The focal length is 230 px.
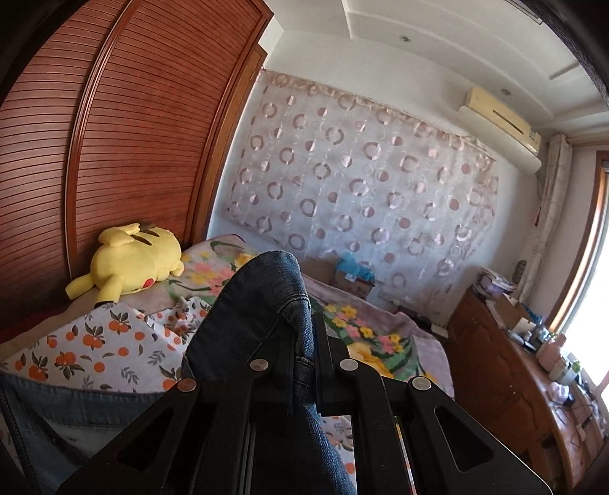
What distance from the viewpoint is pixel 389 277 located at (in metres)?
2.06

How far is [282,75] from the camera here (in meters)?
1.82

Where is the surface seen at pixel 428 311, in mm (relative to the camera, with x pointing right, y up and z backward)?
(1184, -471, -2008)

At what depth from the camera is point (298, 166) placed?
2026 millimetres

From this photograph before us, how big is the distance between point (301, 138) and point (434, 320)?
2.07 metres

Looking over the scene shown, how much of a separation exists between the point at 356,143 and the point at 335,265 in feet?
3.60

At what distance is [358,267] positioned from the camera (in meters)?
2.09

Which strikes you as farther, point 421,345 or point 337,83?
point 337,83

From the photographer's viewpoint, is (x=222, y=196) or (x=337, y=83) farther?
(x=222, y=196)

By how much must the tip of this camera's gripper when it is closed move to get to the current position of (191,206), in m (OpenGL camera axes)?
(-0.378, 0.225, -0.625)

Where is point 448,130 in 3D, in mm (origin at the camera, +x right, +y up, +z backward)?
(1284, 1140, -1596)

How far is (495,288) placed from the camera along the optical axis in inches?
65.71

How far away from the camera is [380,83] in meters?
1.65

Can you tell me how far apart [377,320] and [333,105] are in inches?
70.50

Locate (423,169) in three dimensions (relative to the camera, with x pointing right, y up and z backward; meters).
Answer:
(1.031, 0.775, -1.757)

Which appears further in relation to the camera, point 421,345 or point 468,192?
point 468,192

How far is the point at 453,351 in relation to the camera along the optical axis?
6.096 feet

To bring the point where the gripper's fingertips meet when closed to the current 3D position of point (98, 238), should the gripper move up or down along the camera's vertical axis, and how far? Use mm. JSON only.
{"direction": "up", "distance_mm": 93}

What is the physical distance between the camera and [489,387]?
3.853 ft

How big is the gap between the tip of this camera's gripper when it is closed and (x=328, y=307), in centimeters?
111.3

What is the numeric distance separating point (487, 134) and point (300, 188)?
1.84 meters

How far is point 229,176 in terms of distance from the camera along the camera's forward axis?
222.2cm

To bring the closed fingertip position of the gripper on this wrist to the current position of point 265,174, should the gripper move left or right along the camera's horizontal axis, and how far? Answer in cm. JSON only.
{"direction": "left", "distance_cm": 33.9}

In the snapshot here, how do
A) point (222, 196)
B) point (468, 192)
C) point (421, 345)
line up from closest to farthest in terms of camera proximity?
point (421, 345)
point (468, 192)
point (222, 196)

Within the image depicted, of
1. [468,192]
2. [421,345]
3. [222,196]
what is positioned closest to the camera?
[421,345]

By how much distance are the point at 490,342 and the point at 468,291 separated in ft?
1.89

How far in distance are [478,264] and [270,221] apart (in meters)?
2.00
